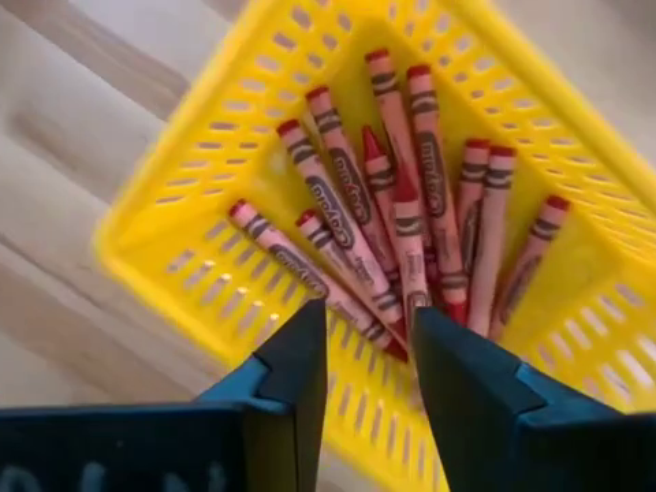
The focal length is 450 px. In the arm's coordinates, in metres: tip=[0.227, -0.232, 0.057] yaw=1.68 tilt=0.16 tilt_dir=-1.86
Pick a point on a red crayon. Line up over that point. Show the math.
Red crayon: pixel (360, 200)
Spot straight below the gripper: (391, 257)
Error right in the picture ≈ -0.011 m
Error up in the picture ≈ 0.020 m
Picture right, in the arm's axes = (cos(yaw), sin(yaw)) = (cos(1.68), sin(1.68)) = (-0.109, 0.994)
Picture up, in the arm's axes = (-sin(yaw), cos(yaw)) = (-0.994, -0.109)
Move = error right × picture right + error up × picture up = -0.011 × (-0.109, 0.994) + 0.020 × (-0.994, -0.109) = (-0.019, -0.013) m
Goal = tip + move = (0.227, -0.232) + (-0.019, -0.013) = (0.208, -0.245) m
Length of the move = √((-0.019)² + (-0.013)²) = 0.023 m
Lined up before the move (within 0.02 m)? 0.023 ≥ 0.02, so no
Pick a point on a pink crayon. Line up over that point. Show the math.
Pink crayon: pixel (554, 212)
Spot straight below the gripper: (391, 257)
Error right in the picture ≈ 0.054 m
Error up in the picture ≈ 0.017 m
Picture right, in the arm's axes = (cos(yaw), sin(yaw)) = (cos(1.68), sin(1.68)) = (-0.109, 0.994)
Picture up, in the arm's axes = (-sin(yaw), cos(yaw)) = (-0.994, -0.109)
Move = error right × picture right + error up × picture up = 0.054 × (-0.109, 0.994) + 0.017 × (-0.994, -0.109) = (-0.023, 0.052) m
Goal = tip + move = (0.227, -0.232) + (-0.023, 0.052) = (0.204, -0.180) m
Length of the move = √((-0.023)² + 0.052²) = 0.057 m
Lined up before the move (within 0.02 m)? 0.057 ≥ 0.02, so no
